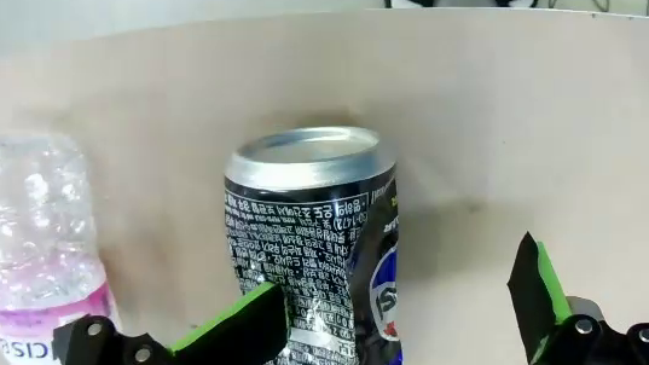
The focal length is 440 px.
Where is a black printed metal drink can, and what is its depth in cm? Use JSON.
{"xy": [309, 191], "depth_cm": 11.1}
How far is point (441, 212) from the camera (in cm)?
16.5
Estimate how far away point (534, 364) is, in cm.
8.1
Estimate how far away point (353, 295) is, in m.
0.117
